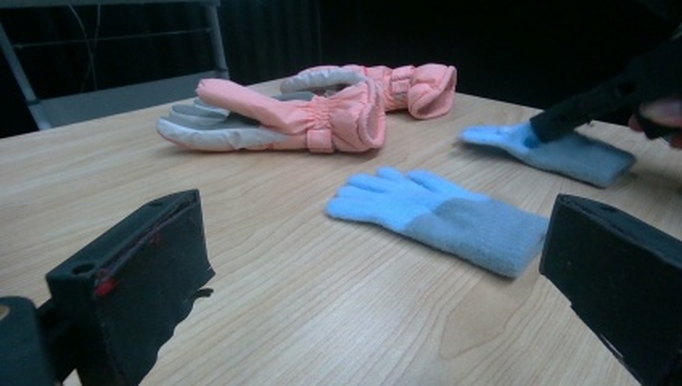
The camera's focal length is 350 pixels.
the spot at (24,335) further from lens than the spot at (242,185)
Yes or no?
No.
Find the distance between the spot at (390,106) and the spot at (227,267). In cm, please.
28.0 centimetres.
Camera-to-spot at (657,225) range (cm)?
21.8 centimetres.
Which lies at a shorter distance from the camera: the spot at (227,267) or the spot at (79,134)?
The spot at (227,267).
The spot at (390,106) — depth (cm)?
40.4 centimetres.
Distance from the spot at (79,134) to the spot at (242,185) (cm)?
24.4 centimetres.
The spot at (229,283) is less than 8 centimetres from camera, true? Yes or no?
No.
